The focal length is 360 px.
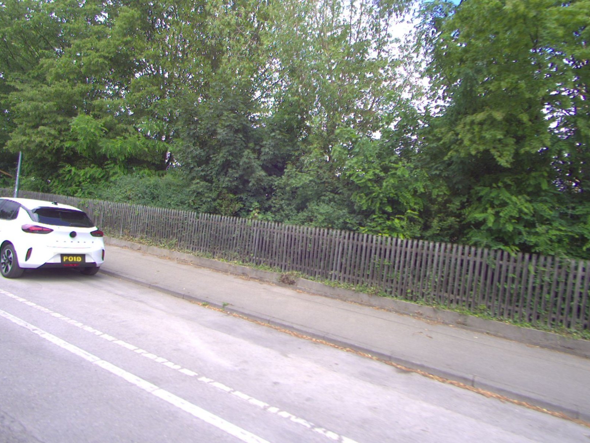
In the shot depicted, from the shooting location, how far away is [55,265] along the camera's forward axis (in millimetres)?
6689

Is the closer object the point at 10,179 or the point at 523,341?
the point at 523,341

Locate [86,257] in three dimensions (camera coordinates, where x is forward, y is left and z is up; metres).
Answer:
(7.21, 4.23, -0.70)

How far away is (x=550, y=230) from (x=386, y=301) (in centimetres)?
313

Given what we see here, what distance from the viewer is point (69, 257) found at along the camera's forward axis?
22.6ft

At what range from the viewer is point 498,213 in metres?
7.40

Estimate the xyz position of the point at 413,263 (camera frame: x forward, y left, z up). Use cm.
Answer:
(754, -243, -82)

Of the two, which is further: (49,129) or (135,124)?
(135,124)

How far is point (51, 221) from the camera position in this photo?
22.2 feet

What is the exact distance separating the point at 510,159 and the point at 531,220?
50.1 inches

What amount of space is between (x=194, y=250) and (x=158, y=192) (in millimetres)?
2917

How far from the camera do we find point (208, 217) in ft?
34.0

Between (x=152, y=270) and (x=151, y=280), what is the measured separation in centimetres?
118

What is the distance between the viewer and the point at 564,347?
20.1ft

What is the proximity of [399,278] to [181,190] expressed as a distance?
846 centimetres

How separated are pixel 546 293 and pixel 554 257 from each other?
946mm

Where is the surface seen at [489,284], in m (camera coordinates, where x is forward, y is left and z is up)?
(6.82, -3.57, -1.11)

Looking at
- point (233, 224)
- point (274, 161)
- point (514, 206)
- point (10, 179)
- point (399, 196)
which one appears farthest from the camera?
point (10, 179)

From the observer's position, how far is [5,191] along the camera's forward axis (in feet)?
55.6

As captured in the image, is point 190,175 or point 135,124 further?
point 135,124

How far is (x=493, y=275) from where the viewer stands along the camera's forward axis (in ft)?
26.6

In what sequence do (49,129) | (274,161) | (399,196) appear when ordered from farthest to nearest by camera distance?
(49,129), (274,161), (399,196)

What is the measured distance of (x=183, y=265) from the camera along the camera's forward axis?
1000 centimetres
